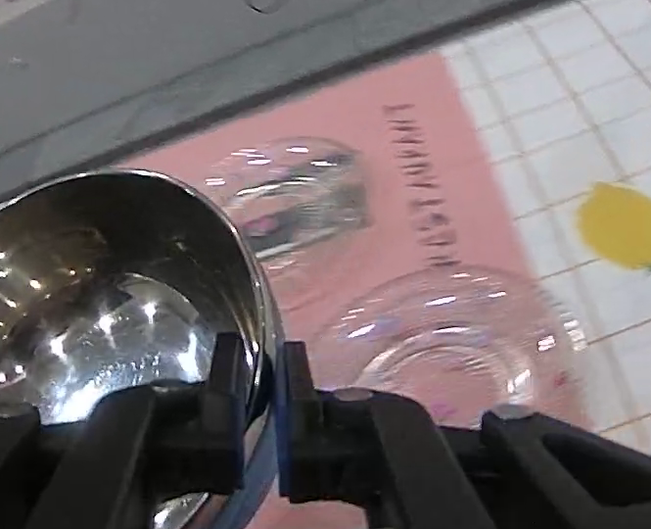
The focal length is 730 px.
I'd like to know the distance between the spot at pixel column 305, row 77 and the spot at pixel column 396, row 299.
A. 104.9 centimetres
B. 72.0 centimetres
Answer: A
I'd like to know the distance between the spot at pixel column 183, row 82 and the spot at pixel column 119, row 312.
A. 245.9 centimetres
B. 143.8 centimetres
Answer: B
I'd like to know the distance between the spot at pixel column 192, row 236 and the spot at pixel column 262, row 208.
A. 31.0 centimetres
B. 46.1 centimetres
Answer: A
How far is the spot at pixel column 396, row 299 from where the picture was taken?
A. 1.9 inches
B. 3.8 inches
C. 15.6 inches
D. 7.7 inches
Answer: C
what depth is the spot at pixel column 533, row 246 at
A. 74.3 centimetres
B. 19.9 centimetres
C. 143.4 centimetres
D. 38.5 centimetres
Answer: D
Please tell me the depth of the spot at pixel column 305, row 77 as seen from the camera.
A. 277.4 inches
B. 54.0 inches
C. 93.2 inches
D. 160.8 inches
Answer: B
